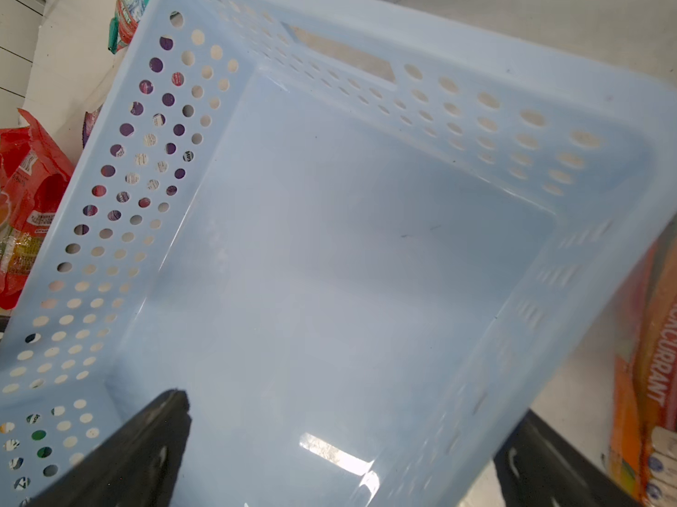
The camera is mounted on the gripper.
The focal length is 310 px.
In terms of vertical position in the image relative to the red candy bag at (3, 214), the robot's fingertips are further down.
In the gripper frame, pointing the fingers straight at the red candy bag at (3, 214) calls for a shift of 13.9 inches to the left and 1.7 inches down.
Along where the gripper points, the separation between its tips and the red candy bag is 9.1 inches.
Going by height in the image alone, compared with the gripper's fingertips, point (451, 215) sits higher.
